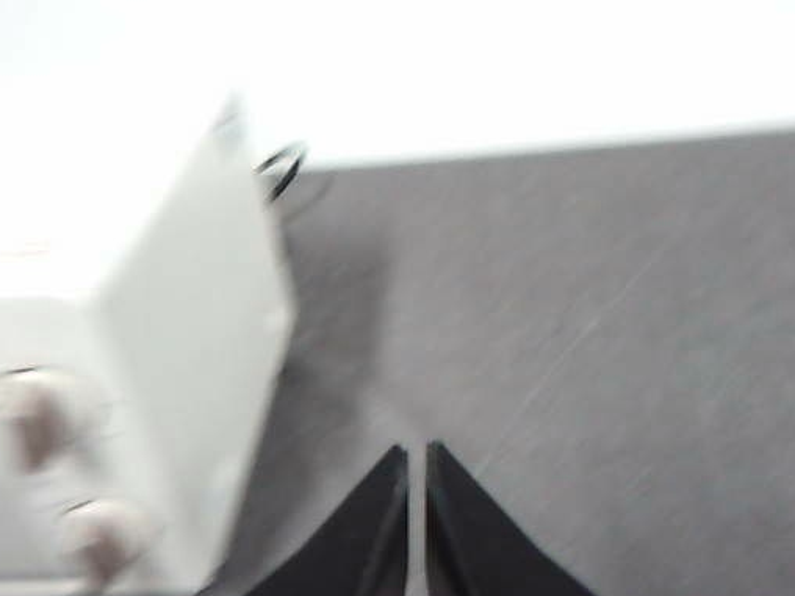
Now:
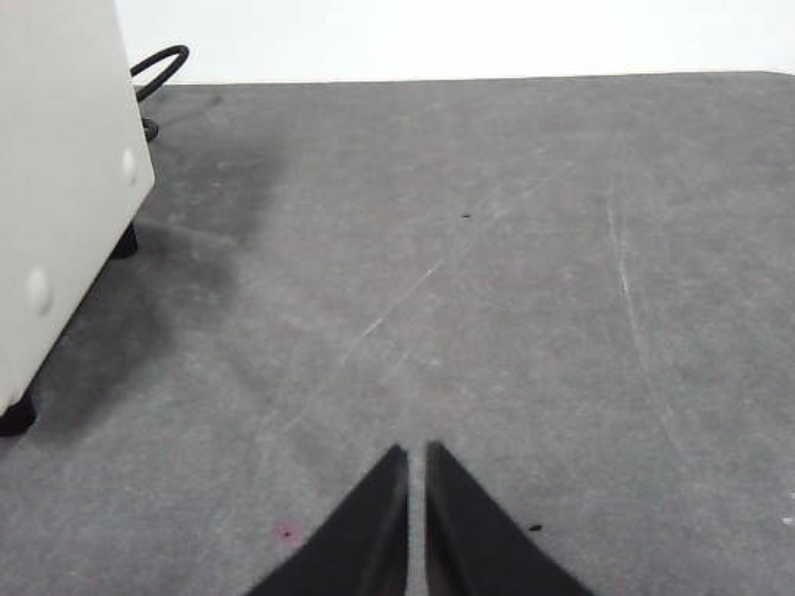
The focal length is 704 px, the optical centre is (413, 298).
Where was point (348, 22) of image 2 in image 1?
[439, 109]
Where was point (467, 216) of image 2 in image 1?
[559, 331]
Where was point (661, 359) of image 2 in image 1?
[739, 502]
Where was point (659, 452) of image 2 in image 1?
out of view
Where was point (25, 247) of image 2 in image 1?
[217, 446]
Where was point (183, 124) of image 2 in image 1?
[299, 222]
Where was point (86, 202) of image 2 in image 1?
[249, 377]
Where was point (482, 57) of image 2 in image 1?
[566, 130]
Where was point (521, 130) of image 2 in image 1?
[607, 217]
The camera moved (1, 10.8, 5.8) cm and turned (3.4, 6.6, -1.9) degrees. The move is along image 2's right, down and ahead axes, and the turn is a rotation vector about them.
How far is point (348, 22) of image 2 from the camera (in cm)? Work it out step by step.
Match in image 1: (439, 109)
Lens distortion: small
Corrected for the turn = (439, 109) rotated by (-3.4, -6.6, 1.9) degrees = (363, 152)
Shift in y = 152 - 22 = 130 px
Pixels from centre = 152 - 298 = -146 px
Depth = (focal length * move down - pixels from centre * move ahead) / shift = (704 * 10.8 - (-146) * 5.8) / 130 = (7603.2 - (-846.8)) / 130 = 8450 / 130 = 65.0 cm
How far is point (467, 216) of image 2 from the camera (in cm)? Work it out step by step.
Match in image 1: (559, 331)
Lens distortion: small
Corrected for the turn = (559, 331) rotated by (-3.4, -6.6, 1.9) degrees = (475, 376)
Shift in y = 376 - 216 = 160 px
Pixels from centre = 376 - 298 = 78 px
Depth = (focal length * move down - pixels from centre * move ahead) / shift = (704 * 10.8 - 78 * 5.8) / 160 = (7603.2 - 452.4) / 160 = 7150.8 / 160 = 44.7 cm
